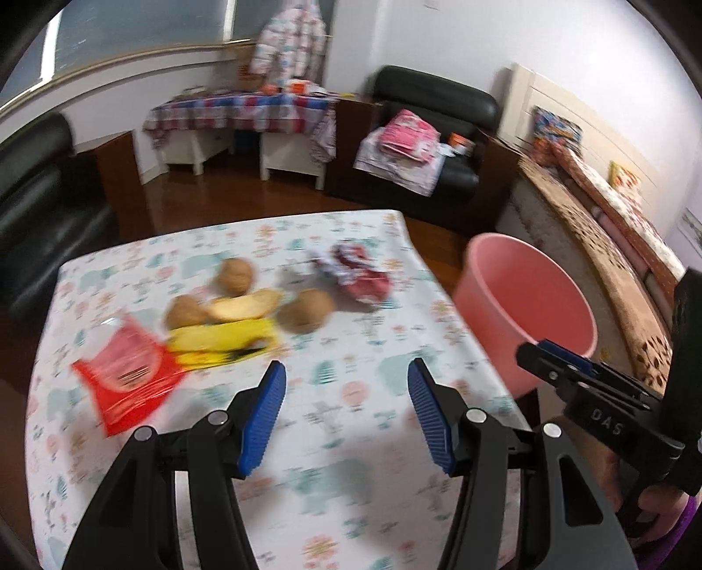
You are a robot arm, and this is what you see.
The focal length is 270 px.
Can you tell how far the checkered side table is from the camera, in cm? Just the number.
108.6
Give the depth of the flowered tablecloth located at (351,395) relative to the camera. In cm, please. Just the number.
21.1
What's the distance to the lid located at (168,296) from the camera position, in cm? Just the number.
Can't see any lid.
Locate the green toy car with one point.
No green toy car visible.
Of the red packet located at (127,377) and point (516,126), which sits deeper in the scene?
point (516,126)
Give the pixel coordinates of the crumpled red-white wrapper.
(356,280)
